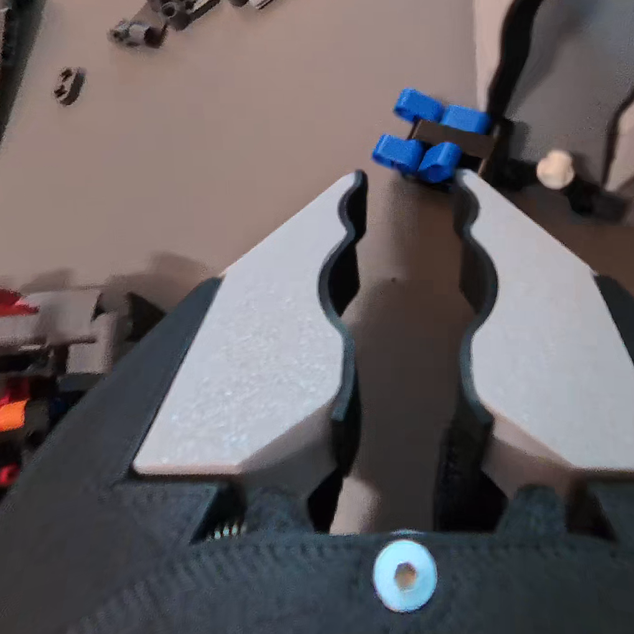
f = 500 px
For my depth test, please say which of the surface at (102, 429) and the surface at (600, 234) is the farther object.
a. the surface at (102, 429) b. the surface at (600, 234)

b

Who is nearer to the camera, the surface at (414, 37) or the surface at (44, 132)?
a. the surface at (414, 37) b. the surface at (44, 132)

a

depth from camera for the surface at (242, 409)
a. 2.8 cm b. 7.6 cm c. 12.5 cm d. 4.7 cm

b

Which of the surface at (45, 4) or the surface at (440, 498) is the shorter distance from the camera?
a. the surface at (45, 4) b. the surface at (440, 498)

b

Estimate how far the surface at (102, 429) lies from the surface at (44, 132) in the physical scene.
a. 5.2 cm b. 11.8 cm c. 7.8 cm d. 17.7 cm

d

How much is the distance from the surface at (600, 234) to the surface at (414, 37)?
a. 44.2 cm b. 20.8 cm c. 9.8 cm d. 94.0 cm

c

